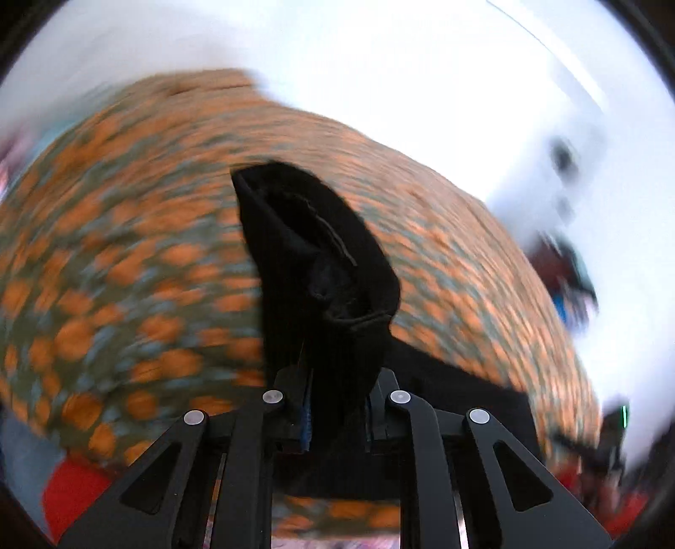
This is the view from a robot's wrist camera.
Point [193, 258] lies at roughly 32.8 cm from the camera.
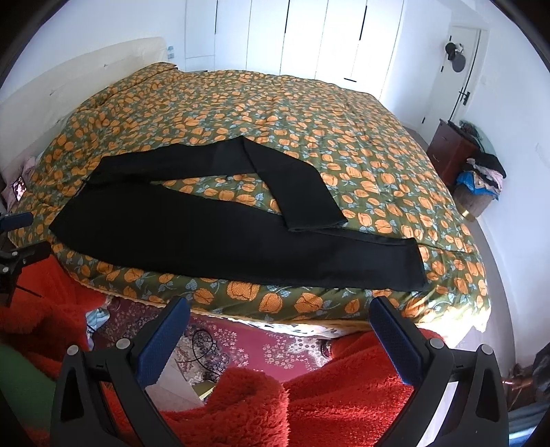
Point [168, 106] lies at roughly 83.5 cm from the camera.
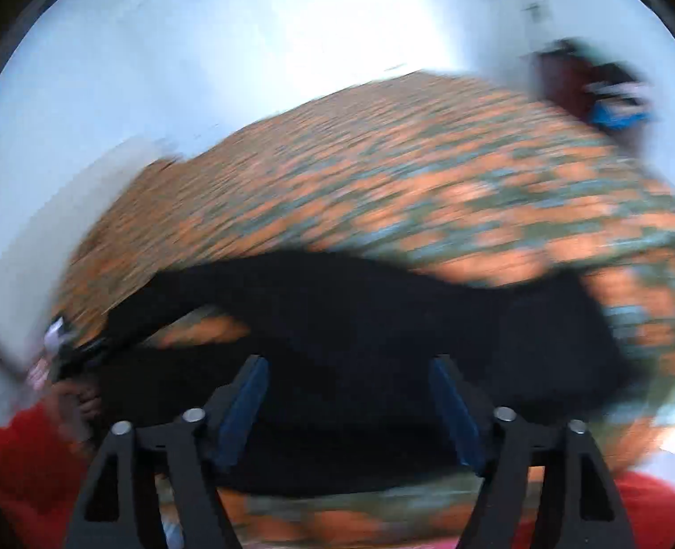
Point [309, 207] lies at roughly 39.2 cm from the camera.
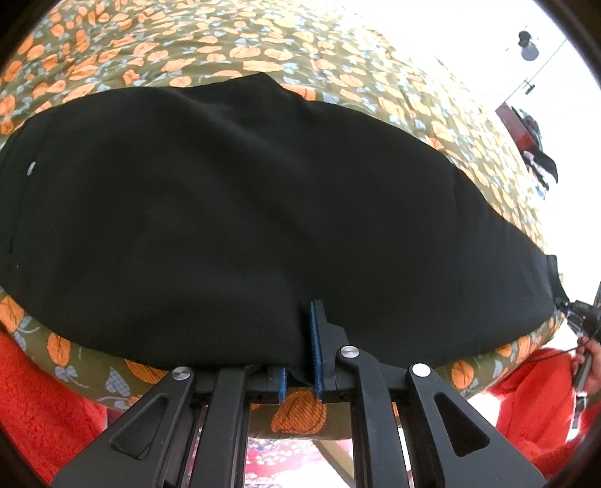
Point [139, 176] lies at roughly 11.7 cm from the camera.
